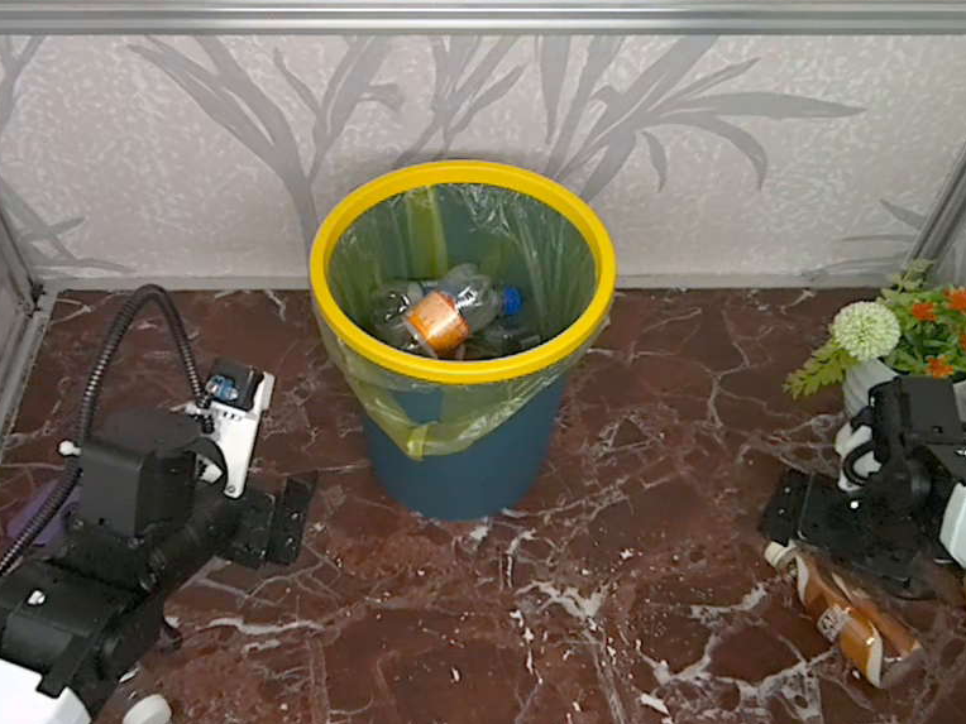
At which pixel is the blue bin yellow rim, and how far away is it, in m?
(453, 439), 0.825 m
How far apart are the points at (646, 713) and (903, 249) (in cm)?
74.8
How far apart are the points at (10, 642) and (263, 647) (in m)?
0.45
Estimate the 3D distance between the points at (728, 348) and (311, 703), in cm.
66.9
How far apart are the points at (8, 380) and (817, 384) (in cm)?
98.5
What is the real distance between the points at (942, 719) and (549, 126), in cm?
74.6
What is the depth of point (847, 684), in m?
0.90
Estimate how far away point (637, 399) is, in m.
1.13
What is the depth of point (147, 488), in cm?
54.4
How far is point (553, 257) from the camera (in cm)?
93.4
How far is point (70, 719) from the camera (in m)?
0.49
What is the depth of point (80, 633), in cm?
49.9
